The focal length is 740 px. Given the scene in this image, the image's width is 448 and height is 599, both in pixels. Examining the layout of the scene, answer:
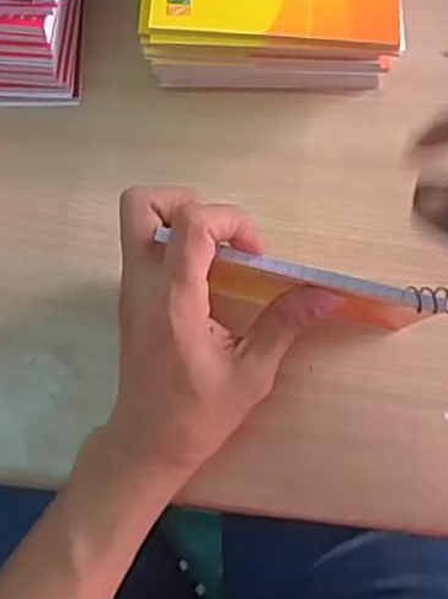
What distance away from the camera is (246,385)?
0.334 m

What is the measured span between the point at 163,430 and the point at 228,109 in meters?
0.195

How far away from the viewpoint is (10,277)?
399 mm

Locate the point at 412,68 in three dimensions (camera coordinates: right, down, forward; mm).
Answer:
(116, -142, 443)

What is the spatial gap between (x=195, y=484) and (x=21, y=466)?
89mm

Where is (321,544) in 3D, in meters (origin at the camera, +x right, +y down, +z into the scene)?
(0.064, 0.159, 0.543)

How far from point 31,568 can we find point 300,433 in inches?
5.55

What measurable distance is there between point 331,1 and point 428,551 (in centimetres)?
37.3

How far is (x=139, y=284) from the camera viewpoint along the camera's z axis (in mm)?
329

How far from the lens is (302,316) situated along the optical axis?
0.340m

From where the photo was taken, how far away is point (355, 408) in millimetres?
397

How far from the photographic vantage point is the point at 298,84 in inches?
16.89

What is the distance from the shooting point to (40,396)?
395 mm

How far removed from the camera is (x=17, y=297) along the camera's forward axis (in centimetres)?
39.8

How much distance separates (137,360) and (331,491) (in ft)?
0.405

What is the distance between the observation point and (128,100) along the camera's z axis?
429mm

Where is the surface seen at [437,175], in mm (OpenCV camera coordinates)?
(95, -56, 331)

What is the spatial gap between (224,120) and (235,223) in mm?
135
